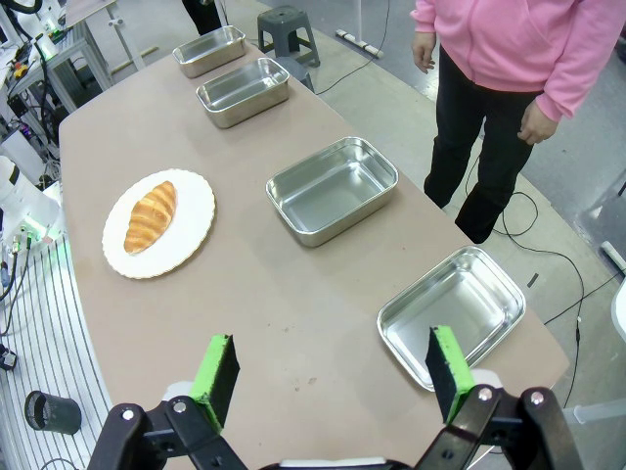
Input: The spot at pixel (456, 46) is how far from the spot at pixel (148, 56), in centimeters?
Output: About 267.3cm.
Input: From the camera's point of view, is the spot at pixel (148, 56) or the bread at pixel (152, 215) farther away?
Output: The spot at pixel (148, 56).
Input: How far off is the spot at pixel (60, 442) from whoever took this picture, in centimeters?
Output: About 52.2cm.
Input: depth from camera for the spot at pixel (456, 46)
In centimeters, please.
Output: About 72.4cm.
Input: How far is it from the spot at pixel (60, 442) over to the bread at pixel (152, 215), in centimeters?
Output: About 54.0cm.
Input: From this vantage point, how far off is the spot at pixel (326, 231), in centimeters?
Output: About 50.7cm.
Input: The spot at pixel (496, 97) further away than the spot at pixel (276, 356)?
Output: Yep.
